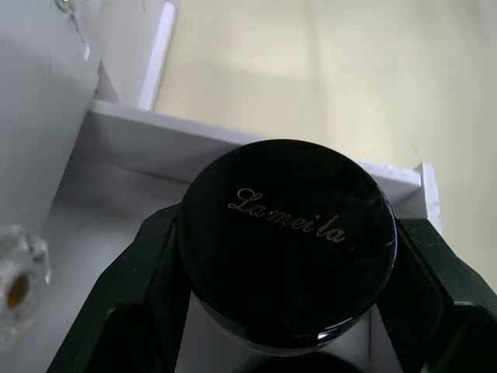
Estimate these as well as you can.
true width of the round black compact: 1.9 inches.
